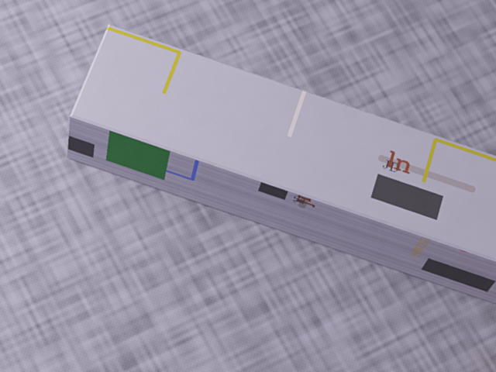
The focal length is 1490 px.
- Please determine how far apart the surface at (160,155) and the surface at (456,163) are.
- 11.8 centimetres
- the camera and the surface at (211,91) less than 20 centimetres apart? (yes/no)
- no
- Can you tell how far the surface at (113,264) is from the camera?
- 59.5 centimetres
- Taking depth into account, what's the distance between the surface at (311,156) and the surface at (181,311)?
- 8.0 centimetres
